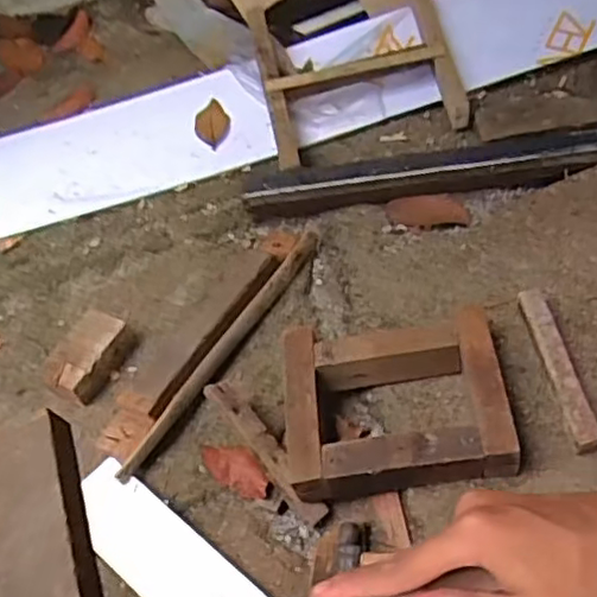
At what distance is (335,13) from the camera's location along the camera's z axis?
4.345 ft

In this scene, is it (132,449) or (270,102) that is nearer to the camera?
(132,449)

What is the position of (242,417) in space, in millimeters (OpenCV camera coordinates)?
(-65, 144, 850)

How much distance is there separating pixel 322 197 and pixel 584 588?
33.51 inches

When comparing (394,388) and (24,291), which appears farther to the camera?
(24,291)

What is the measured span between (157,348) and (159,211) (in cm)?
29.3

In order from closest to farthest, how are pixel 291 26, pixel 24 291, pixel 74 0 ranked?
pixel 24 291 → pixel 291 26 → pixel 74 0

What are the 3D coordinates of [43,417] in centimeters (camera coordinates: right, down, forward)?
(-16.5, 7.9, 47.9)

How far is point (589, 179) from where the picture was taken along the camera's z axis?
1010mm

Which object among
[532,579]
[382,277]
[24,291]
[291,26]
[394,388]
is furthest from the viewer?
[291,26]

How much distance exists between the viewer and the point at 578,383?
77.9 centimetres

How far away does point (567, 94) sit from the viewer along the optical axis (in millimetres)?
1115

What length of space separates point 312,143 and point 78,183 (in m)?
0.39

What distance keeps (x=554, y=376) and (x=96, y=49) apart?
1.12 meters

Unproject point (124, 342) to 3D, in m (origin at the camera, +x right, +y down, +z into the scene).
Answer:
(-0.234, 0.062, 0.991)

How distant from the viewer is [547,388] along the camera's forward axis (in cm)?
81.7

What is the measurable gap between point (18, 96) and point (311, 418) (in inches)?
37.93

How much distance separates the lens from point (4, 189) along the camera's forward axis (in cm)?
121.9

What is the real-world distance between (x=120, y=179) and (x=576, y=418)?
82.6 cm

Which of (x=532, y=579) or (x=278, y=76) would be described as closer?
(x=532, y=579)

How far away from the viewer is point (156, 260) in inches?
43.62

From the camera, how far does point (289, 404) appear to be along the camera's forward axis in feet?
2.75

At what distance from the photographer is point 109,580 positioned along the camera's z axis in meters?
0.81
